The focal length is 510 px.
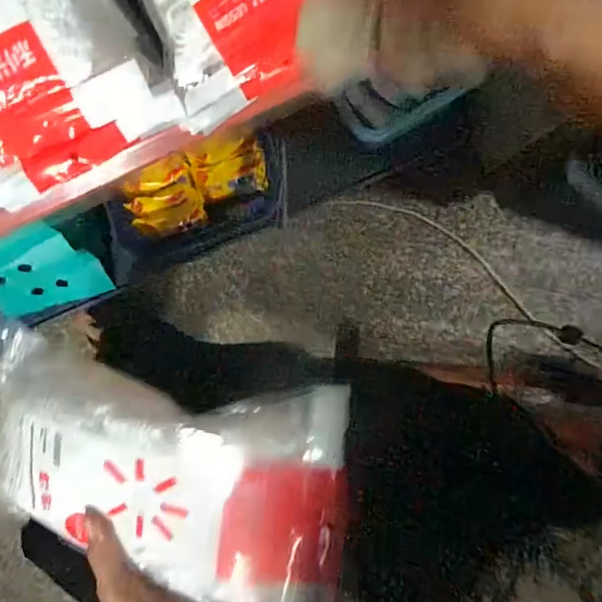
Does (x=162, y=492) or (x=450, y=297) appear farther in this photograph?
(x=450, y=297)

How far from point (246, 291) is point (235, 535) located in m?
0.617

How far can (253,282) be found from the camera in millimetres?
938

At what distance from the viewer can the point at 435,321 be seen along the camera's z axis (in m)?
0.901

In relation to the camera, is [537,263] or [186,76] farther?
[537,263]

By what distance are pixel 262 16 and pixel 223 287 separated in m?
0.603

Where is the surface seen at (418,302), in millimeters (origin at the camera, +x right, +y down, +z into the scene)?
(199, 0, 903)

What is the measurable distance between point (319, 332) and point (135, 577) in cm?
58.8

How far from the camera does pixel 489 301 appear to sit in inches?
35.27

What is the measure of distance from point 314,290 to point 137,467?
2.023 ft

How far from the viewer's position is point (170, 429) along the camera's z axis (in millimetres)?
331

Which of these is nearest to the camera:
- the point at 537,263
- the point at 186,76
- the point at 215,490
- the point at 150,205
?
the point at 215,490

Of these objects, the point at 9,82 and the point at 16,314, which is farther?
the point at 16,314

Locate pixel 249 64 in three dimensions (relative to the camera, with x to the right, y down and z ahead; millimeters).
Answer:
(-41, -191, 398)

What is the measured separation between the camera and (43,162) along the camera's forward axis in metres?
0.395

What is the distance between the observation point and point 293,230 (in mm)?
912

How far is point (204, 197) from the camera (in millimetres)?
761

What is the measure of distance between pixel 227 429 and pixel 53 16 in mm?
315

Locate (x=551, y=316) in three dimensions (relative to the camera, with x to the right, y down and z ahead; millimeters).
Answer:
(414, 22, 897)

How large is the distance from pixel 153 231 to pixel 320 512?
0.532m

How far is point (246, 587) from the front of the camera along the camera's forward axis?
36.7cm

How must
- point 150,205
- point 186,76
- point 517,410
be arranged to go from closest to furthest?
point 186,76, point 517,410, point 150,205

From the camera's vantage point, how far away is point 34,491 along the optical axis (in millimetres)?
364
